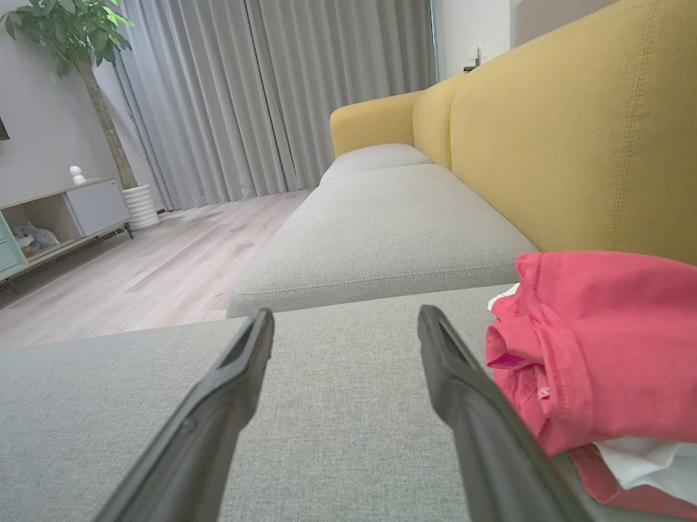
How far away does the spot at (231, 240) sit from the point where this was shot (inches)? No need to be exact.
90
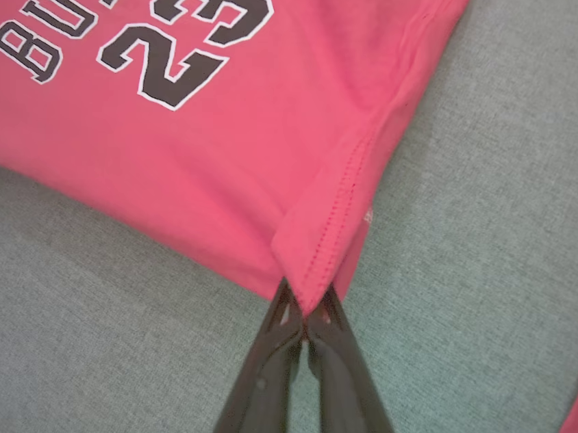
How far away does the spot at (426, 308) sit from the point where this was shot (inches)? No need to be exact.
6
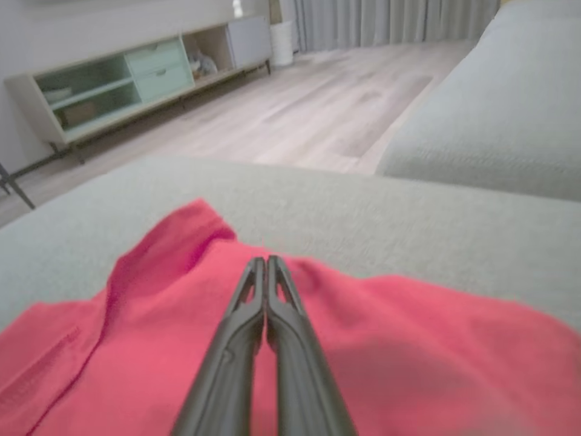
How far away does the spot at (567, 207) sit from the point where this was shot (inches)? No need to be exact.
9
